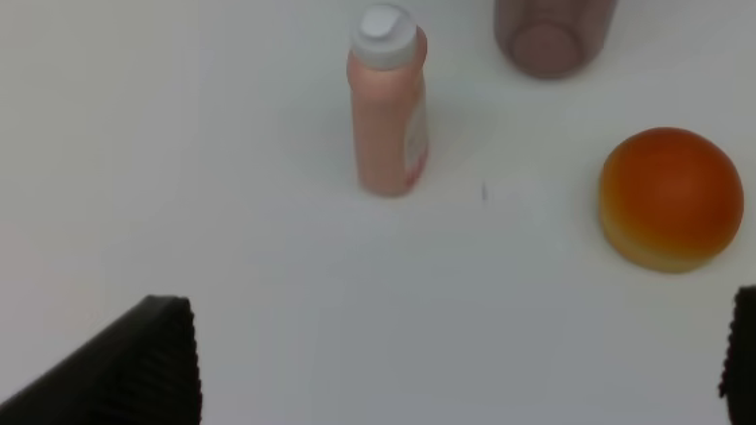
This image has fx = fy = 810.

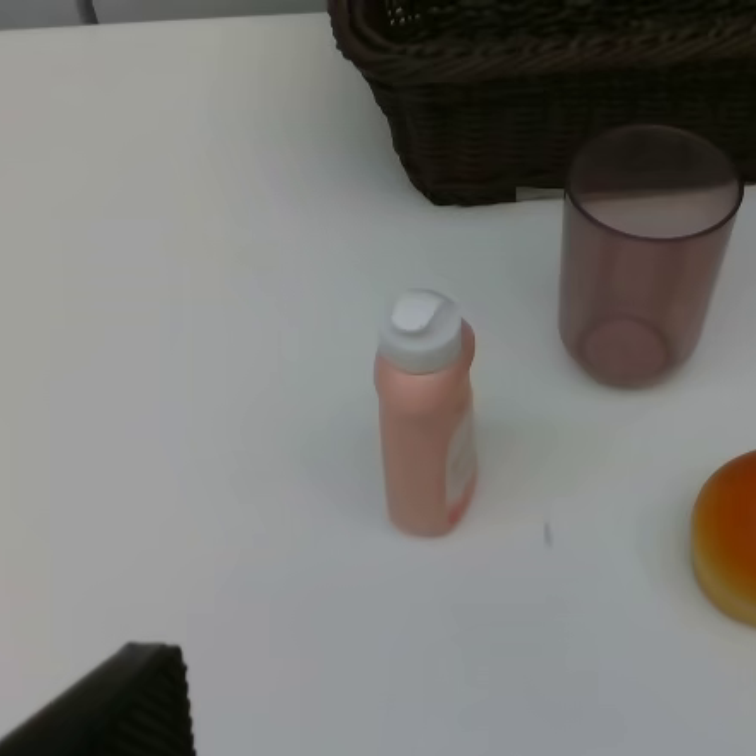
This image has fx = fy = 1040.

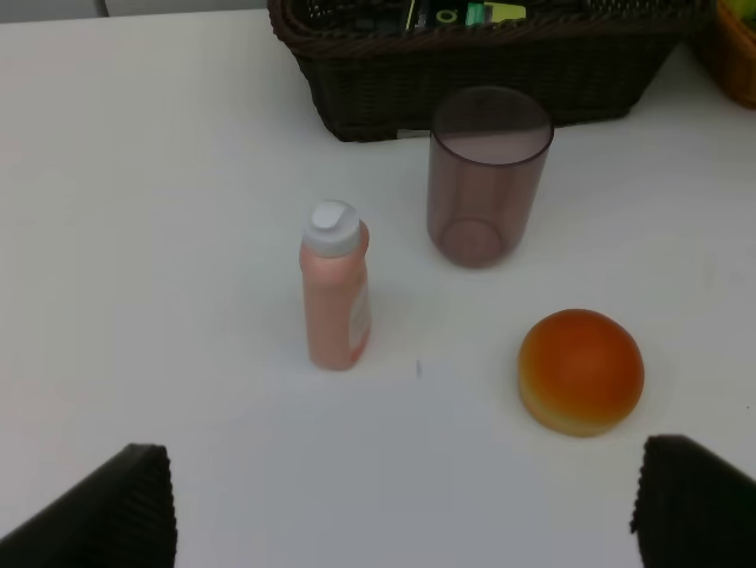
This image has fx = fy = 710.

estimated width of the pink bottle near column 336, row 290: 3.5 centimetres
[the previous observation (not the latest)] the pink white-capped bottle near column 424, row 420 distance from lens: 35.2 centimetres
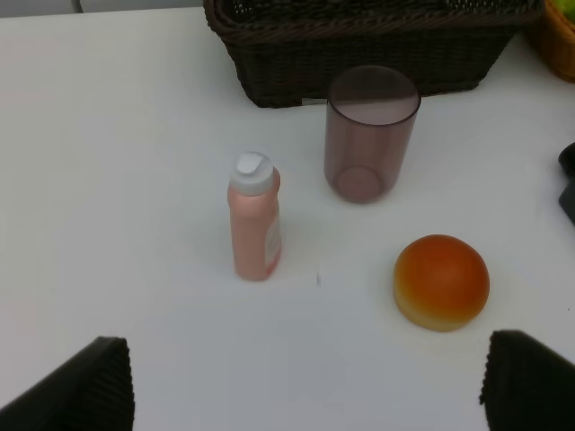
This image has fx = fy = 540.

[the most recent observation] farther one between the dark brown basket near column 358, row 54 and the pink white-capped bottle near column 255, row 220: The dark brown basket
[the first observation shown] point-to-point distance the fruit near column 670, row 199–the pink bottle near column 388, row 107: 13.2 centimetres
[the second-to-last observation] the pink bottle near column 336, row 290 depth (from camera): 35.2 centimetres
